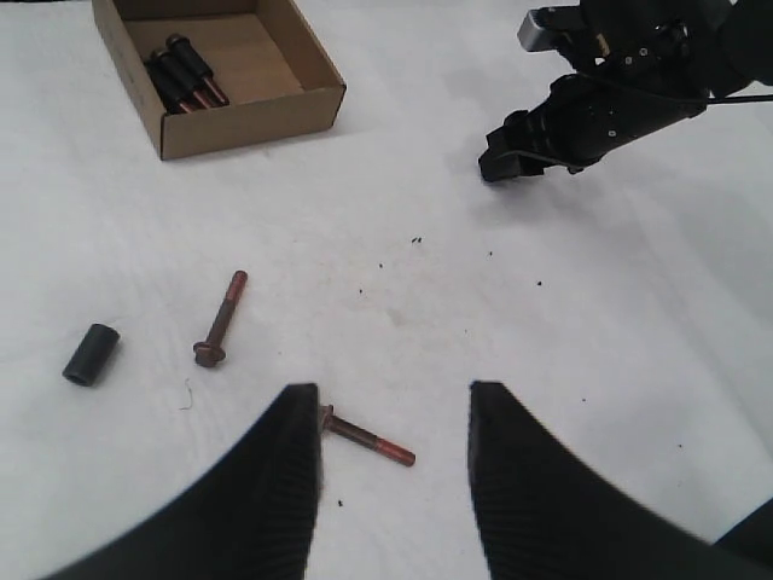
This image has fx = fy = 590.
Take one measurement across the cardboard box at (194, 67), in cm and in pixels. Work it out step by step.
Actual span ~ 15.9 cm
Opposite edges: (123, 81), (319, 44)
Span in the image = sqrt((319 - 123)**2 + (81 - 44)**2) = 199 px
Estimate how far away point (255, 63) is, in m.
0.537
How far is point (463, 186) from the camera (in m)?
0.551
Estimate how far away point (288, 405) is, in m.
0.104
